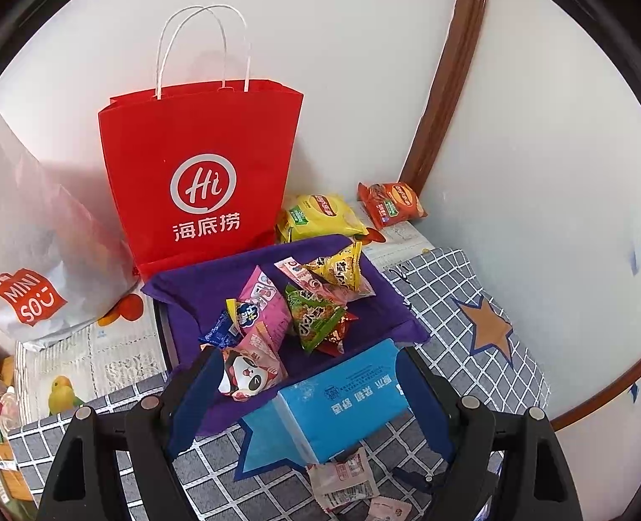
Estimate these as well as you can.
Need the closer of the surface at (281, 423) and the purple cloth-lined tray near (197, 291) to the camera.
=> surface at (281, 423)
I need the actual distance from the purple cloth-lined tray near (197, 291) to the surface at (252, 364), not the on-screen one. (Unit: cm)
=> 17.5
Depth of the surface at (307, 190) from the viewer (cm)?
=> 56.3
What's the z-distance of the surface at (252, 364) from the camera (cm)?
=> 22.3
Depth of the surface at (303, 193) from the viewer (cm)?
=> 56.3
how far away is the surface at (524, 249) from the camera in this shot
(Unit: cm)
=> 49.4
